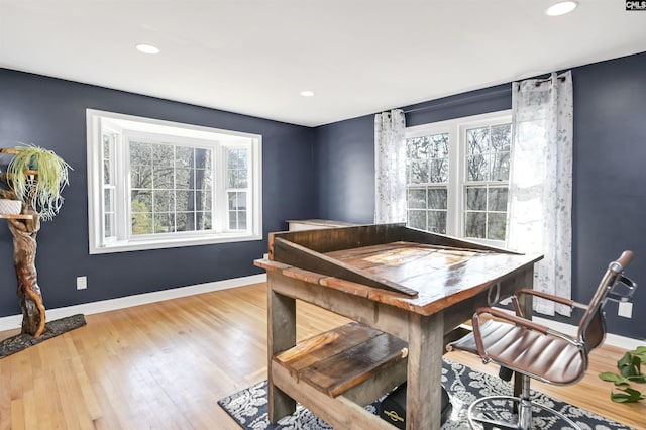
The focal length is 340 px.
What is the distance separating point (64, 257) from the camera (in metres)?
3.35

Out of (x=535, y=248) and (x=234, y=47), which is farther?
(x=535, y=248)

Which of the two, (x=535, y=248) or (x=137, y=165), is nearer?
(x=535, y=248)

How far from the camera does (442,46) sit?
258 centimetres

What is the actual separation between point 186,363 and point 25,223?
1868mm

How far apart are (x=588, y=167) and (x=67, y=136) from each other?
4863mm

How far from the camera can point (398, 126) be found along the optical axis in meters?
4.25

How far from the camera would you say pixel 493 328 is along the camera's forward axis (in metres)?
1.69

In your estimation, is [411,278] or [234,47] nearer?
[411,278]

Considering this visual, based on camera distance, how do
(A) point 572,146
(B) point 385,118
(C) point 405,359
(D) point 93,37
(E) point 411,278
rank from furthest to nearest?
(B) point 385,118, (A) point 572,146, (D) point 93,37, (C) point 405,359, (E) point 411,278

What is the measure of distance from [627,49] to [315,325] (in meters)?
3.44

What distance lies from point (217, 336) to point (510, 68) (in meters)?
3.50

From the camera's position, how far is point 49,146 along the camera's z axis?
325cm

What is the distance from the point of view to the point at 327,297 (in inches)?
57.6

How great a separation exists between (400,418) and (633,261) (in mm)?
2491

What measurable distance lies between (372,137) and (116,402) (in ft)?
12.9

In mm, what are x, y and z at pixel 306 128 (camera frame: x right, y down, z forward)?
(-269, -1394, 5453)

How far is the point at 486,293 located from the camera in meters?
1.51

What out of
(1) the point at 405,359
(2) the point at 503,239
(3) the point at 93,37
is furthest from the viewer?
(2) the point at 503,239

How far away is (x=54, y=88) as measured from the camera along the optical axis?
325 centimetres

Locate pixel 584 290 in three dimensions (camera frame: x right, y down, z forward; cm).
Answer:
(230, 66, 297)

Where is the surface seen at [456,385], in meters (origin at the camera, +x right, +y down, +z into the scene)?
(0.88, 1.12, 2.21)

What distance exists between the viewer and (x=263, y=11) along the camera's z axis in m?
2.10
